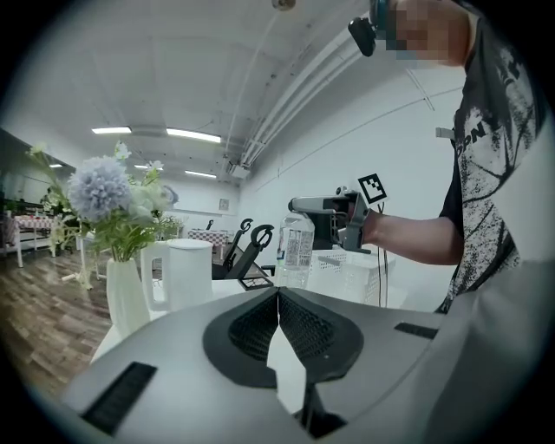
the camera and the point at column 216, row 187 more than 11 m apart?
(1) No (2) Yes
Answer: 1
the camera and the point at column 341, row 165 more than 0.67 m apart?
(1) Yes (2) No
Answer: 1
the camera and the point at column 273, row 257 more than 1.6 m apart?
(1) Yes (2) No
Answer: 1
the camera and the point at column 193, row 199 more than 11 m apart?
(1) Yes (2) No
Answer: 2
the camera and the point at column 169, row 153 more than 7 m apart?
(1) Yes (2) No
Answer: 2
